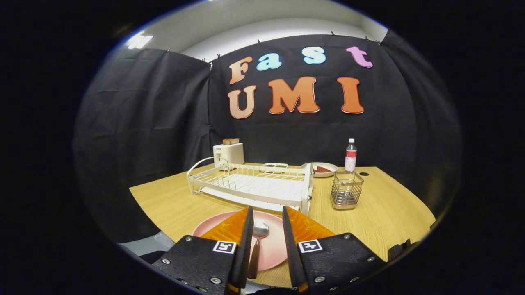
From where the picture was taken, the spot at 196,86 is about 1.00 metres away.
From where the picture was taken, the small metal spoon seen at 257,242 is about 0.19 metres away.
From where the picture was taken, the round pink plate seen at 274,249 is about 0.17 metres away.
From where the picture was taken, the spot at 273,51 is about 0.80 metres away.
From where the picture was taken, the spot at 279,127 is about 0.89 metres away.
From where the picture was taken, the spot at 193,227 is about 0.23 metres away.
